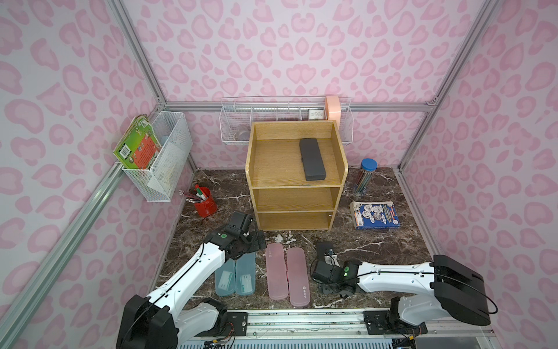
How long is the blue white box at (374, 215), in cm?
21.6
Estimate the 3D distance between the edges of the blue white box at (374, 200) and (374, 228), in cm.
14.0
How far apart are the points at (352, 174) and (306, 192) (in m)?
0.43
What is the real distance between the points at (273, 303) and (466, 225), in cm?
79.3
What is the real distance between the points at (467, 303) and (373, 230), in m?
0.57
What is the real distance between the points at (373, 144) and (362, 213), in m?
0.40
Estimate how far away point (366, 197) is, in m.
1.10
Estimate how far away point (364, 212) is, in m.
1.01
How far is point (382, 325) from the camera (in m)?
0.74
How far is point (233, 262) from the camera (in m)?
0.88
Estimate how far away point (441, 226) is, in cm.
98.8
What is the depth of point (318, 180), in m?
0.75
